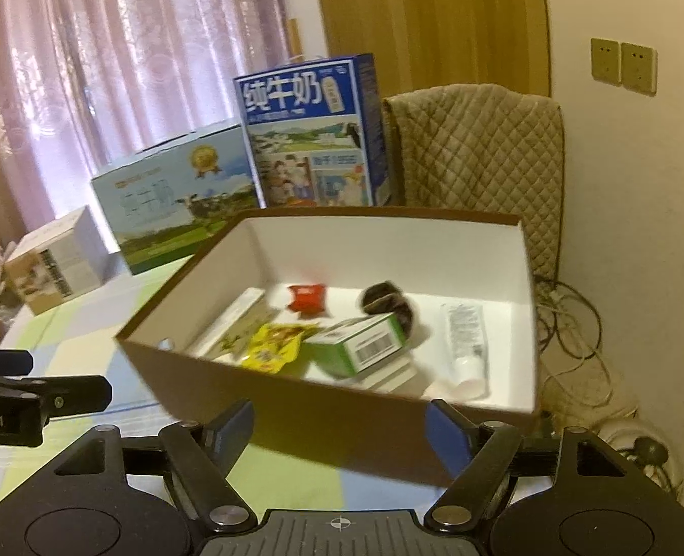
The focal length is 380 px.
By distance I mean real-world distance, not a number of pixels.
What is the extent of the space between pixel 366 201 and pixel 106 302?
0.483 meters

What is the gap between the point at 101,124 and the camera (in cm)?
123.7

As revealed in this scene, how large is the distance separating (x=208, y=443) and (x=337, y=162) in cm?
56.8

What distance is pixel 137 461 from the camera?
72 millimetres

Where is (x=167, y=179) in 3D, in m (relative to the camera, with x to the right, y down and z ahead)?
(-0.285, -0.168, 0.565)

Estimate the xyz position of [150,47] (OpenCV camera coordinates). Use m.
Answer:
(-0.736, -0.924, 1.147)

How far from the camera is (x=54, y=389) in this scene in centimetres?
12.8

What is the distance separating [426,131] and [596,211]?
408mm

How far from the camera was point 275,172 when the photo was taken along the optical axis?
657 millimetres

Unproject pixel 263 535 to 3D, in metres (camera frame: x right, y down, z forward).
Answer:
(-0.012, 0.039, 0.048)

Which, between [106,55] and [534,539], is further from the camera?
[106,55]

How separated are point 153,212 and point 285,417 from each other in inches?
18.85

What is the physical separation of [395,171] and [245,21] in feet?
3.275

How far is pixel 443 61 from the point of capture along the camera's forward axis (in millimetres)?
648

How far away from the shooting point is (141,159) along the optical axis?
533 mm

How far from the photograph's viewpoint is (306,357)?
39.4 centimetres

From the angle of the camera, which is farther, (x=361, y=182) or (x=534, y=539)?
(x=361, y=182)

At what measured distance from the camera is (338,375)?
314 millimetres

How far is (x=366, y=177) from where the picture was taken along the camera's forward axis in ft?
1.976

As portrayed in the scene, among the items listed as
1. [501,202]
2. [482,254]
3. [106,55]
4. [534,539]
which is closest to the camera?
[534,539]

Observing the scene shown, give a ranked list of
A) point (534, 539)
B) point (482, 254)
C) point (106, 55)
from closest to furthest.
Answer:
point (534, 539) → point (482, 254) → point (106, 55)

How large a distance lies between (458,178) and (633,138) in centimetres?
37.2

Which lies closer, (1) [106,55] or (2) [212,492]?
(2) [212,492]
